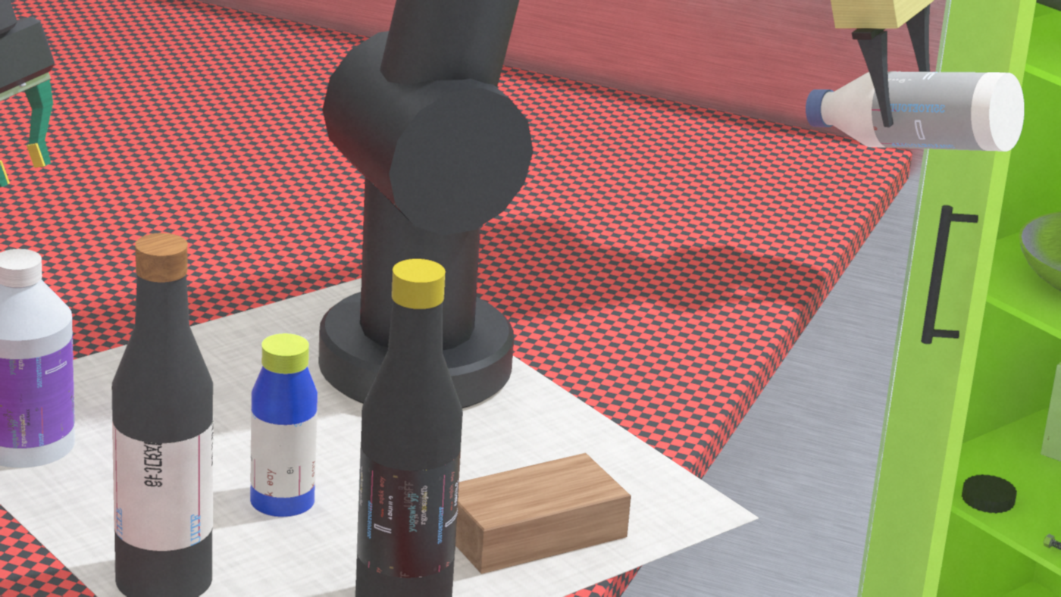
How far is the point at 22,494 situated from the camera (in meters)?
1.568

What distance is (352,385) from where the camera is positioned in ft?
5.563

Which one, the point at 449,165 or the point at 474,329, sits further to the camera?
the point at 474,329

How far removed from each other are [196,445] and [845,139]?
0.937 meters

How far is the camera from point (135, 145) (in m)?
2.079

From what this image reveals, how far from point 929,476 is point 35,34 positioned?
108.4cm

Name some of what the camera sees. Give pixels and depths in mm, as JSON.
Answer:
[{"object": "block", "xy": [539, 512], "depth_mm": 1524}]

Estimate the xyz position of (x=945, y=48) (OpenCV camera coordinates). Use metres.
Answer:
(0.430, -0.260, 2.487)

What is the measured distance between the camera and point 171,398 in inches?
55.25

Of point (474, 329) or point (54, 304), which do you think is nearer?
point (54, 304)

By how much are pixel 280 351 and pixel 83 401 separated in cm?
22.5

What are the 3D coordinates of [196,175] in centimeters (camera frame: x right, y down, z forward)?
(-28.3, -10.4, 203.2)

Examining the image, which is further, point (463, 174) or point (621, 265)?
point (621, 265)

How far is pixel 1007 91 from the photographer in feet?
5.944

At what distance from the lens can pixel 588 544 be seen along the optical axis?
5.090 ft

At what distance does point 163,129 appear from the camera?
83.27 inches

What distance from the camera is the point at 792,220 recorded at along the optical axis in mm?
2026

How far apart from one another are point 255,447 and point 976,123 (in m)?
0.613
